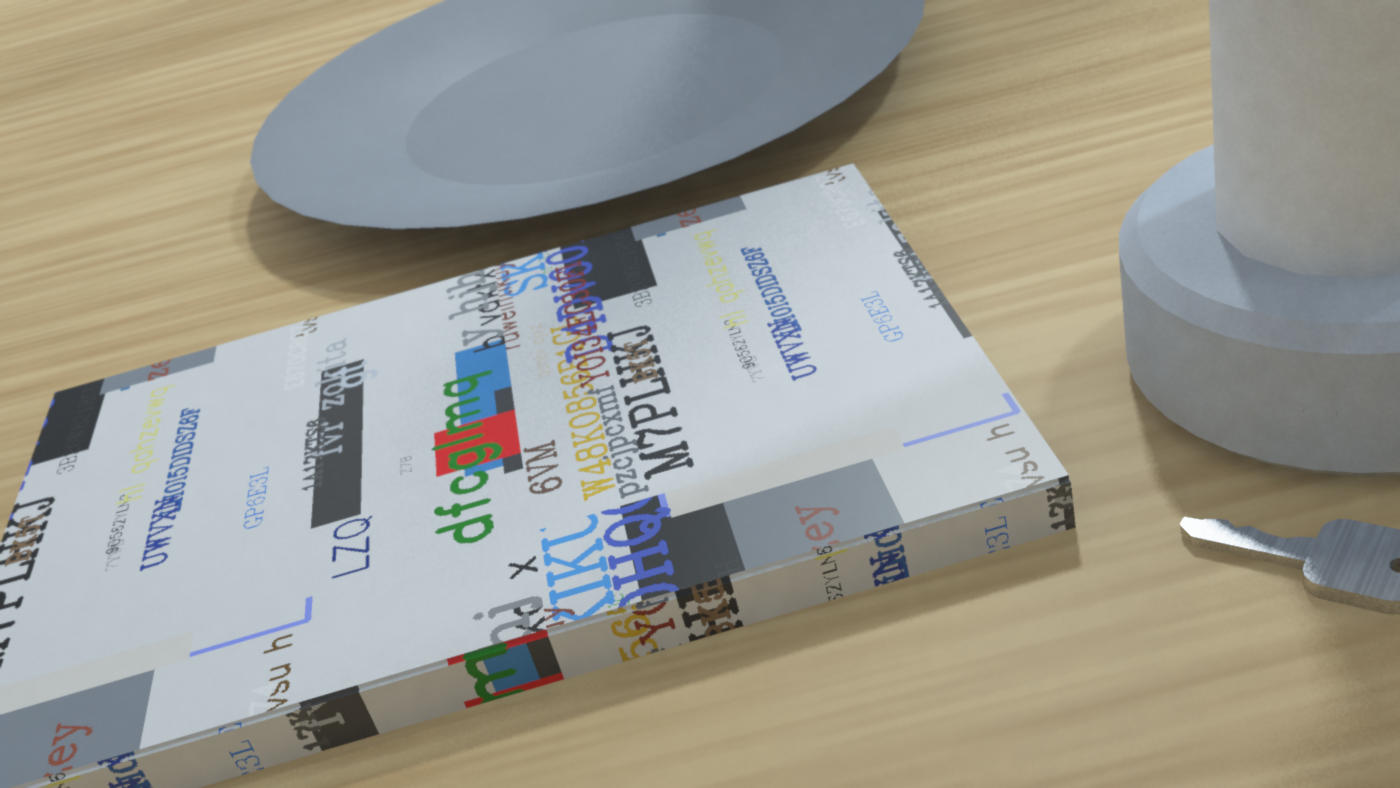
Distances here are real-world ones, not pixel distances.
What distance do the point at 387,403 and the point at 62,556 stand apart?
81mm

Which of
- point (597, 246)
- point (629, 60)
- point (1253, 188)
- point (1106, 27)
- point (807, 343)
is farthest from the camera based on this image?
point (629, 60)

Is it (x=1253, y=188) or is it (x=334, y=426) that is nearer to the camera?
(x=1253, y=188)

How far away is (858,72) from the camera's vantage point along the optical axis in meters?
0.459

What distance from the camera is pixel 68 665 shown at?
30.5 cm

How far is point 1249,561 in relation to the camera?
273 millimetres

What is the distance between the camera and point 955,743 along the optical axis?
25.3 centimetres

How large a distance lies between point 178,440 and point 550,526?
0.389 feet

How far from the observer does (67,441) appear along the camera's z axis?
383mm

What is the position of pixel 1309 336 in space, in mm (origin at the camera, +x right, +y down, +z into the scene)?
(111, -10, 270)

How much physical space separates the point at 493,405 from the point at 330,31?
37.7cm

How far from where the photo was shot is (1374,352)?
0.265 meters

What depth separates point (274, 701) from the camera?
28.2 cm

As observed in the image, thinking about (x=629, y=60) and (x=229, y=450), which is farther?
(x=629, y=60)

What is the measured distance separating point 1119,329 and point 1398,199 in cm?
8.3

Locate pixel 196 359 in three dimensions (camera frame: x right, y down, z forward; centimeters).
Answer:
(-13.7, -0.9, 40.5)

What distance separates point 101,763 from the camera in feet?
0.916
